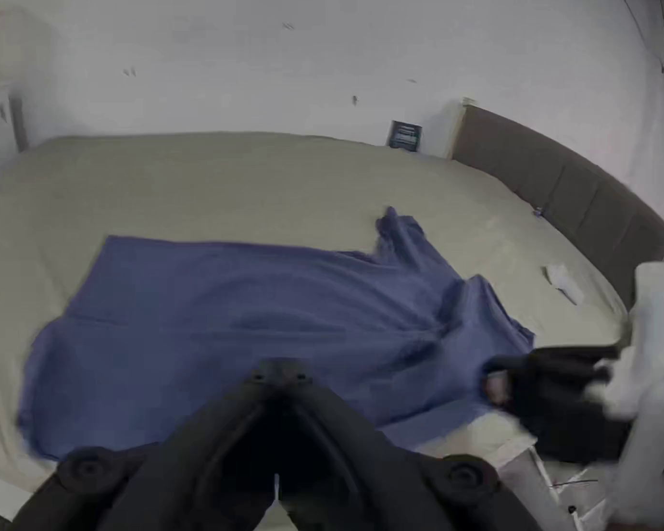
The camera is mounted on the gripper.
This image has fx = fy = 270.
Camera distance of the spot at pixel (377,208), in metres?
0.603 m.
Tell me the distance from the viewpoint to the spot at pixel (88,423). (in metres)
0.151 m.
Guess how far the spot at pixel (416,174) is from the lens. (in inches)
34.8 in.
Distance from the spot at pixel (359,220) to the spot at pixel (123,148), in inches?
30.4 in.
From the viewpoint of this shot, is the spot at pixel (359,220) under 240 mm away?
No.
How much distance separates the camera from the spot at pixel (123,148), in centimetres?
64.0 cm.
